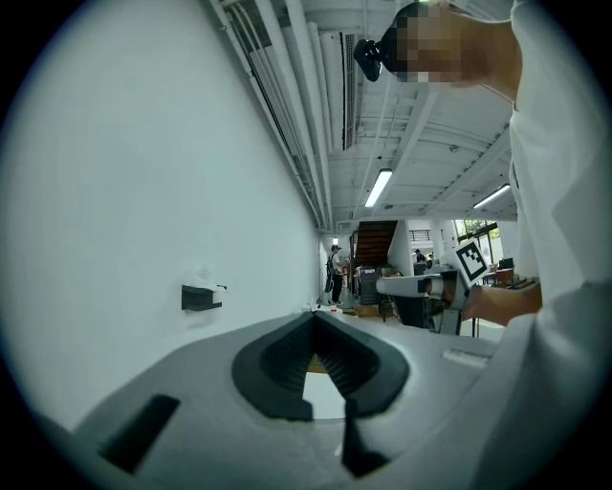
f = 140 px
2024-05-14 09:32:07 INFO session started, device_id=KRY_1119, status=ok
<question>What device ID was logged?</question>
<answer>KRY_1119</answer>
<question>1 m: is the spot at column 239, row 233 farther than that from the camera?</question>
<answer>No.</answer>
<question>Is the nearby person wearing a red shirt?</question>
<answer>No, it's white.</answer>
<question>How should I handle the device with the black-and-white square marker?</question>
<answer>Hold it by its grip and keep the marker uncovered.</answer>
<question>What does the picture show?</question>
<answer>A fisheye view past a black gripper in a white-walled room, with a person in white close by on the right and other people in the background.</answer>
<question>Is the point @ column 201, row 297 nearer the camera than the spot at column 392, row 176 is?</question>
<answer>Yes.</answer>
